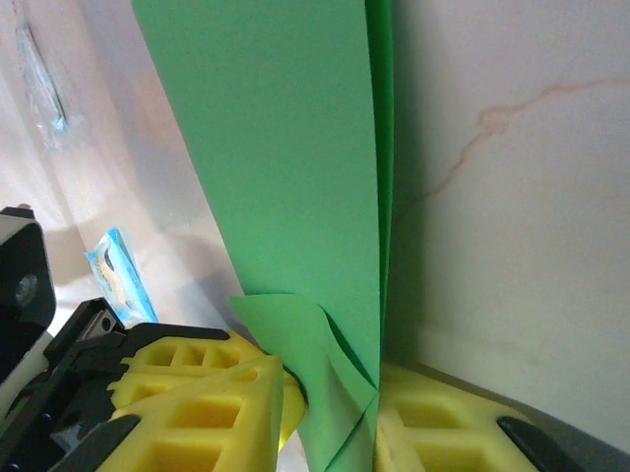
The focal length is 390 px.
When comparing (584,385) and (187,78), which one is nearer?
(584,385)

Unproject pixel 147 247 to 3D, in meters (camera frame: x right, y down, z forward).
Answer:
(-0.115, 0.008, 0.266)

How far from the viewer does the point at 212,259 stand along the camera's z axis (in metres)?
0.172

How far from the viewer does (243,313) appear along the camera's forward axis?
0.145m

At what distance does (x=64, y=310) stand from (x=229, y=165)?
2.343ft

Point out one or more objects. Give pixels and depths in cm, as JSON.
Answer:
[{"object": "sheet", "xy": [285, 147], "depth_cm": 9.2}]

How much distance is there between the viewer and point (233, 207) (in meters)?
0.128

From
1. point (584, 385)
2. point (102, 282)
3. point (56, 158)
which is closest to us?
point (584, 385)

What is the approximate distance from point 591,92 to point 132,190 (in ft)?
0.804

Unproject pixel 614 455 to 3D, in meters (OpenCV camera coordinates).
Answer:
(0.046, 0.034, 0.059)

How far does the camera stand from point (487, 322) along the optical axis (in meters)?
0.069

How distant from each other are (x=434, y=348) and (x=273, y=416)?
0.118 feet

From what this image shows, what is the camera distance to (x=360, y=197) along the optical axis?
7.7cm

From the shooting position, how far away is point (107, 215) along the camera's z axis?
1.150ft

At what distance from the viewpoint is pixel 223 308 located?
184mm

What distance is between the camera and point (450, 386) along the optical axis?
0.074m

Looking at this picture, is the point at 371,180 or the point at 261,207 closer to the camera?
the point at 371,180
